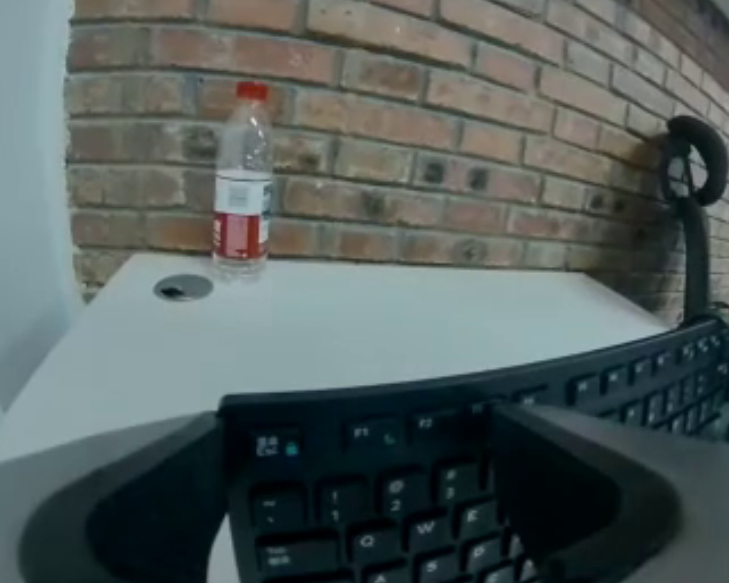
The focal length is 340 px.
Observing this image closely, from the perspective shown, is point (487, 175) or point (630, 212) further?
point (630, 212)

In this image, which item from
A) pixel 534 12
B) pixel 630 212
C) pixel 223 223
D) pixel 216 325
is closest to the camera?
pixel 216 325

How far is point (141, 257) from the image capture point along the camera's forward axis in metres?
0.40

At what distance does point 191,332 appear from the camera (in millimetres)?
296

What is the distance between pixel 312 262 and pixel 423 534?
1.335ft

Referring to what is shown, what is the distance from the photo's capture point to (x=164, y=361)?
0.839 feet

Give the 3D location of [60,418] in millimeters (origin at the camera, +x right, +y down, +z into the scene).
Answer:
(-201, 91, 181)

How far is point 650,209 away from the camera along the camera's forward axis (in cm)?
63.9

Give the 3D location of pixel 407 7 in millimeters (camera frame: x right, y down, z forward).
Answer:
(59, -366, 357)

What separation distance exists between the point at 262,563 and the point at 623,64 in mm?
803

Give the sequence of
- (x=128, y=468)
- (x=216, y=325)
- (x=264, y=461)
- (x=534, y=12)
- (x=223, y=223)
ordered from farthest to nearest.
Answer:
(x=534, y=12) → (x=223, y=223) → (x=216, y=325) → (x=264, y=461) → (x=128, y=468)

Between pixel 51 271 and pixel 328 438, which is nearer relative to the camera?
pixel 328 438

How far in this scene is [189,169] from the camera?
0.39m

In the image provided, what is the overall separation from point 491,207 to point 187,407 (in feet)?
1.62

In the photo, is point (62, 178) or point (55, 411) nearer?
point (55, 411)

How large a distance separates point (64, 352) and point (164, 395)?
105mm

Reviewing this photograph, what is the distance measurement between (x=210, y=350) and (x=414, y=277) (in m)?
0.30

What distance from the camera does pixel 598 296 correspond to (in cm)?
53.7

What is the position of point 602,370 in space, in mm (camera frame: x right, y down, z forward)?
(91, 32, 118)

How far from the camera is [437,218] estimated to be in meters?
0.51

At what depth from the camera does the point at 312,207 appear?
1.477 ft

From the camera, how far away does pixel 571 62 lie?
0.44 m

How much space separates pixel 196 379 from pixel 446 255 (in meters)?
0.41
